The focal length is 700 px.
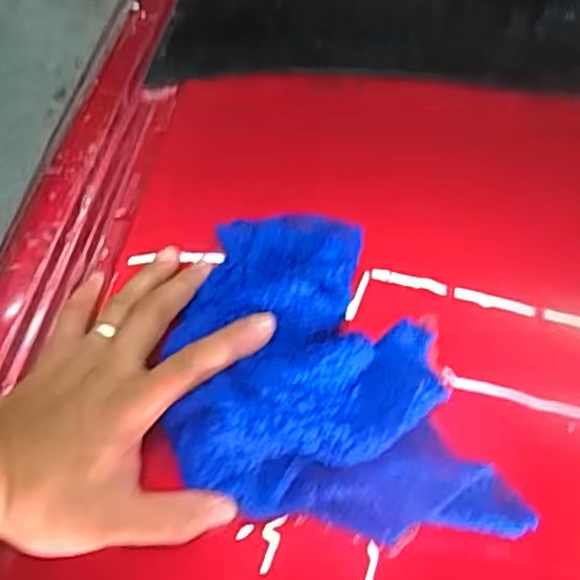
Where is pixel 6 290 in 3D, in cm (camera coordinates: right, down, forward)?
(-18.7, 0.0, 46.3)

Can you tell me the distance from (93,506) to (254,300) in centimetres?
13.3

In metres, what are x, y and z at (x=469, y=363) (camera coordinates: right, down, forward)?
(0.257, 0.105, 1.011)

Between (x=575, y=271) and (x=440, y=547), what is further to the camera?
(x=440, y=547)

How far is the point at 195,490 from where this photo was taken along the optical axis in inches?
14.67

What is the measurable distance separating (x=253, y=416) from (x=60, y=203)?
231 millimetres

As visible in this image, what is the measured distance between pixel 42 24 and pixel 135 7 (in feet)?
6.198

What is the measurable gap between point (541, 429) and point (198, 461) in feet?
2.718

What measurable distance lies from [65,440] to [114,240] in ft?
0.521

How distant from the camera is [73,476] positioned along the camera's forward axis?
14.04 inches

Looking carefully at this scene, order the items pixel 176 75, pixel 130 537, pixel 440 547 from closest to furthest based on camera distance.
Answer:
pixel 130 537, pixel 176 75, pixel 440 547

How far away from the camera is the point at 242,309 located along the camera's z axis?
380mm

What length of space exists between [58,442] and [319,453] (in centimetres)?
13.6

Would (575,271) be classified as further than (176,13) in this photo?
Yes

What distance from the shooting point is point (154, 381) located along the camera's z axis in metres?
0.371

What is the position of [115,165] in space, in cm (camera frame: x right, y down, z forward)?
(-12.8, -9.1, 51.5)

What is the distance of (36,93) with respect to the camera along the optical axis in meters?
2.272

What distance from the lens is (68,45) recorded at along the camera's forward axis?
2.275 m

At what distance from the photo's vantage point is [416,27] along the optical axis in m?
0.592

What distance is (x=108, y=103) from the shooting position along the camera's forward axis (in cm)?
55.0

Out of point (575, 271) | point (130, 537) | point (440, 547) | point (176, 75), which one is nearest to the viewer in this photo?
point (130, 537)

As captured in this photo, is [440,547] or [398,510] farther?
[440,547]

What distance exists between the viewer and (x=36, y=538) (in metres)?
0.360
